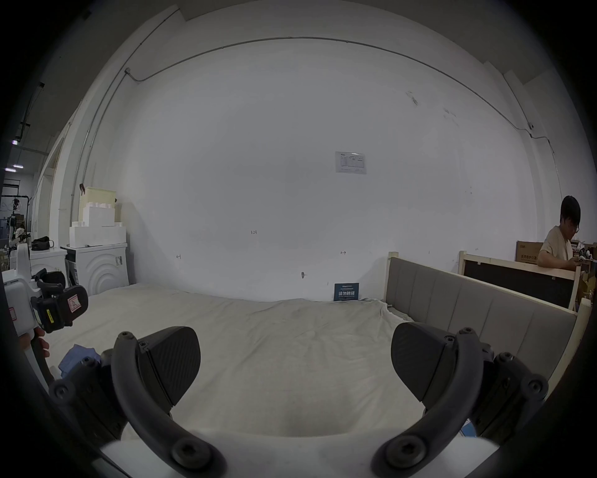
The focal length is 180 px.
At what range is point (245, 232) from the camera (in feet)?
3.86

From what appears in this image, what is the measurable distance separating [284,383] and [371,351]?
34.8 cm

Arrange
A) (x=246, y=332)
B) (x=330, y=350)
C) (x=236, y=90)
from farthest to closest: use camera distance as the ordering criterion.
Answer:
(x=236, y=90), (x=246, y=332), (x=330, y=350)

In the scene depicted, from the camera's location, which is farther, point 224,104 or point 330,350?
point 224,104

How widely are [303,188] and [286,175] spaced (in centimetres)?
14.9

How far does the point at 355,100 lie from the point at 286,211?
111.5 centimetres

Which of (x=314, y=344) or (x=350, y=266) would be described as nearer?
(x=314, y=344)

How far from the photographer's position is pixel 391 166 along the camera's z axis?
1.15 meters

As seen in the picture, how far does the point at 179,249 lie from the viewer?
3.882 feet

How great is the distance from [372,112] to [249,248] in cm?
146.0

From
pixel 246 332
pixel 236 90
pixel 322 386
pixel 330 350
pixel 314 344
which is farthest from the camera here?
pixel 236 90

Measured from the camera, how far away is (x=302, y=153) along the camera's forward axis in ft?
3.78

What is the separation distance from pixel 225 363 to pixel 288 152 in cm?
126.0

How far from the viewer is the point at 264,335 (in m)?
0.69

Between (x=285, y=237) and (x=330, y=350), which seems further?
(x=285, y=237)

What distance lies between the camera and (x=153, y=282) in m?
1.19

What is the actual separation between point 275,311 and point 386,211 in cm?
100.7

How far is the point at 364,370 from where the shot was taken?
1.497 ft

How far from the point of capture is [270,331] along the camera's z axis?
0.73 m

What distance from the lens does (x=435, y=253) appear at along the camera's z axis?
1174 mm

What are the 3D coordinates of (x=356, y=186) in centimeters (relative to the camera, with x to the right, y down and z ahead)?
(40.6, -36.8, 116.1)

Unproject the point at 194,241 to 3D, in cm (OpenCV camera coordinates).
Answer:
(-78.9, 1.5, 118.1)

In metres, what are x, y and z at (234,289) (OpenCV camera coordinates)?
(-0.461, 0.363, 1.185)
